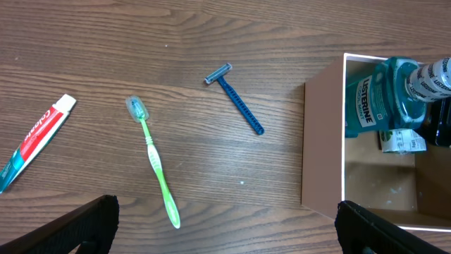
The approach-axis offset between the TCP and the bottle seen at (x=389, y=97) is 14.4 cm.
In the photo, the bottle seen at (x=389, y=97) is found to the right of the gripper.
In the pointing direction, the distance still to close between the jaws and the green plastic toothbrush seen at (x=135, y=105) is 21.5 cm.
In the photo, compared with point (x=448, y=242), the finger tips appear higher.
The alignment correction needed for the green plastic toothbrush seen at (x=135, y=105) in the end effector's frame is 12.0 cm left and 3.5 cm down.
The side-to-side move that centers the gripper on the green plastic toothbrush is 12.0 cm left.
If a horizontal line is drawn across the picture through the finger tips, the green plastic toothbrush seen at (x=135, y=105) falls above it.
